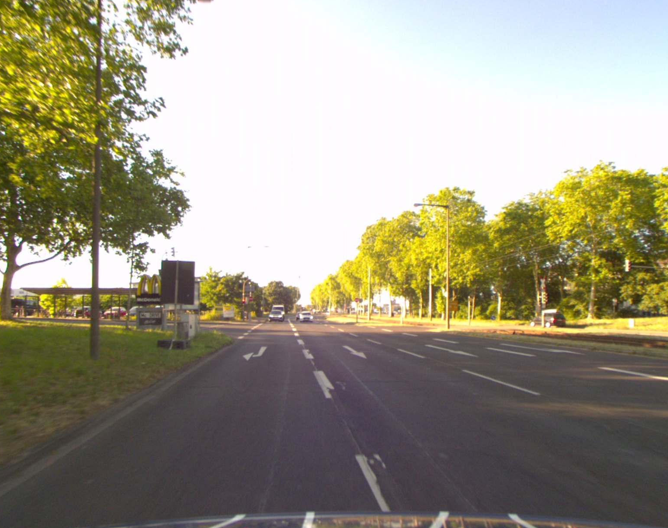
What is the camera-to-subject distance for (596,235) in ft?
173

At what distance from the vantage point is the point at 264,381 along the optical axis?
9.13m

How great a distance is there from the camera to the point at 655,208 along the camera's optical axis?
48.4 m

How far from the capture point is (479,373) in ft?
36.0

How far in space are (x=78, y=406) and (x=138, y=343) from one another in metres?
8.60

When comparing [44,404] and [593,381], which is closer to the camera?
[44,404]

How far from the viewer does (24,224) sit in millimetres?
19306

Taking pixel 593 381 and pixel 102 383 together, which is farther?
pixel 593 381

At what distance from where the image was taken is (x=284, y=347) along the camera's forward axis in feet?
59.0

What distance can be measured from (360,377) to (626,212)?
172 feet

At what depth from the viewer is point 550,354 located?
15888 millimetres

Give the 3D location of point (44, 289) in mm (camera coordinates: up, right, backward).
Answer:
(-2845, -31854, -41320)

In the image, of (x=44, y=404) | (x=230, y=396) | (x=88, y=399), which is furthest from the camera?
(x=230, y=396)

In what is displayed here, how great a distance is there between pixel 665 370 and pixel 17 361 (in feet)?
55.6

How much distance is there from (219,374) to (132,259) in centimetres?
1221

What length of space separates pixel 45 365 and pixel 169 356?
394 centimetres

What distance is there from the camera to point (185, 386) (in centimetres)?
861

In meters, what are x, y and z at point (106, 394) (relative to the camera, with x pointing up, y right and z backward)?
(-2.41, -4.25, -6.85)

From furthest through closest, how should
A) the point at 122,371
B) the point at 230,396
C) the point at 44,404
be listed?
the point at 122,371 > the point at 230,396 > the point at 44,404

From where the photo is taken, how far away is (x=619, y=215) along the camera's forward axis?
152 feet

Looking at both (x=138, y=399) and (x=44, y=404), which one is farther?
(x=138, y=399)

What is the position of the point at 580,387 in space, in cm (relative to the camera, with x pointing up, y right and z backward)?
(-283, 552, -899)

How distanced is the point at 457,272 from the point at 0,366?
54965mm
